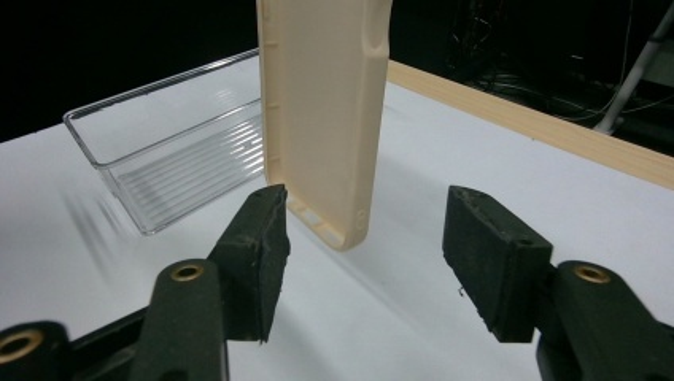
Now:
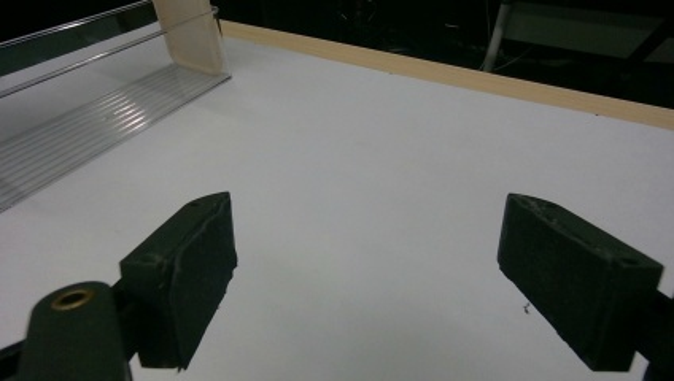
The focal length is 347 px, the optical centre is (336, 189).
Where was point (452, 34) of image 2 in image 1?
[575, 67]
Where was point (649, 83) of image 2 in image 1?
out of view
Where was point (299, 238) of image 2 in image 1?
[434, 333]
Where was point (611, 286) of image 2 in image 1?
on the gripper
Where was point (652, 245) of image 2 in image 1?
out of view
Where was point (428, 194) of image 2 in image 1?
hidden
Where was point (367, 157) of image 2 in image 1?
hidden
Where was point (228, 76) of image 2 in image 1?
hidden
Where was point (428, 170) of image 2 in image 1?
hidden
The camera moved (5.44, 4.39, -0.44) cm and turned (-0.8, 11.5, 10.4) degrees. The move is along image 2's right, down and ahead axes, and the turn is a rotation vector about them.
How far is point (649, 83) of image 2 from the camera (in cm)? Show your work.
In image 1: out of view, so can't triangulate
Estimated depth ≈ 79.5 cm
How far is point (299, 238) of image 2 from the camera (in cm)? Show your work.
In image 1: (434, 333)
Lens distortion: small
Corrected for the turn = (434, 333) rotated by (0.8, -11.5, -10.4) degrees = (384, 309)
Shift in x = 384 - 299 = 85 px
Pixels from centre = 384 - 336 = 48 px
Depth = (focal length × move right - pixels from centre × move ahead) / shift = (347 × 5.44 - 48 × (-0.44)) / 85 = (1887.68 - (-21.12)) / 85 = 1908.8 / 85 = 22.5 cm
